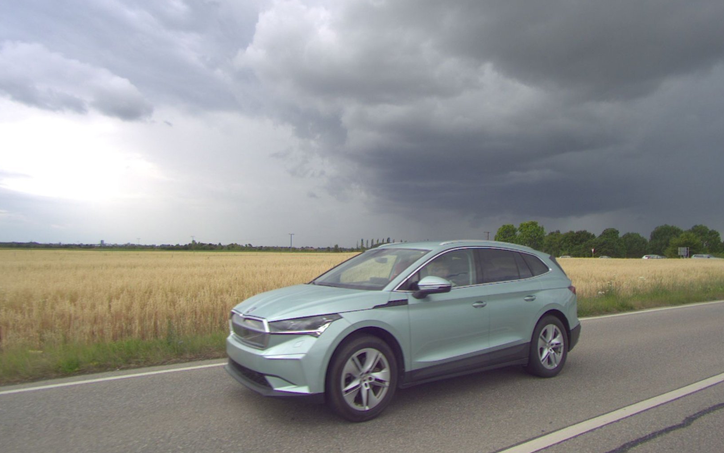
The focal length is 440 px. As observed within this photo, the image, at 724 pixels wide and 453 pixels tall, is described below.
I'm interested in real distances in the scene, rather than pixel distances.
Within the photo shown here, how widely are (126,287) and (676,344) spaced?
9553 millimetres

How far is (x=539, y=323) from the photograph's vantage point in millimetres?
5305

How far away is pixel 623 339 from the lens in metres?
7.62

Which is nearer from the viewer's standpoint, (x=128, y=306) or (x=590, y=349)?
(x=590, y=349)

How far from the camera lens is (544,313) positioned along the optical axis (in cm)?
539

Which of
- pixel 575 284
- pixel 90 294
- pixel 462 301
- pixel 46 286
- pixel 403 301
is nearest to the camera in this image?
pixel 403 301

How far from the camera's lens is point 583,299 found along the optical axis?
5.91 m

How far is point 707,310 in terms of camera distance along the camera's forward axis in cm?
1185

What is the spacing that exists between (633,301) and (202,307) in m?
12.4

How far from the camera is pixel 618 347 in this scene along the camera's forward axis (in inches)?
277

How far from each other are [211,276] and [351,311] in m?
6.87

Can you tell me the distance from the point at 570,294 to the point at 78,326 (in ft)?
23.5

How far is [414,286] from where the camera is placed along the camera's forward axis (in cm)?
461

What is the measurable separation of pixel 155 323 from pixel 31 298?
2.11 m

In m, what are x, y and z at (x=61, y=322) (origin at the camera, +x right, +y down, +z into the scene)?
(-4.75, 1.44, 6.66)

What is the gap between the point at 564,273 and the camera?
6058 mm

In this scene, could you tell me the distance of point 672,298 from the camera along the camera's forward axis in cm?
1483

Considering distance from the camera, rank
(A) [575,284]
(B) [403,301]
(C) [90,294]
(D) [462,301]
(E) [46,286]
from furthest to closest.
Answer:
(C) [90,294] → (E) [46,286] → (A) [575,284] → (D) [462,301] → (B) [403,301]

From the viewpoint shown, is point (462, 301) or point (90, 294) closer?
point (462, 301)

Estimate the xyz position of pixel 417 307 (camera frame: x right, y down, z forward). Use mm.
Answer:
(543, 765, 4312)

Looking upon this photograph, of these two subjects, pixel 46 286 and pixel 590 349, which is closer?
pixel 590 349

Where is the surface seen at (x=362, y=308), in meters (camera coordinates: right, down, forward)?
(0.00, 0.76, 4.22)

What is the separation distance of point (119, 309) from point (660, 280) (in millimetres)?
18471
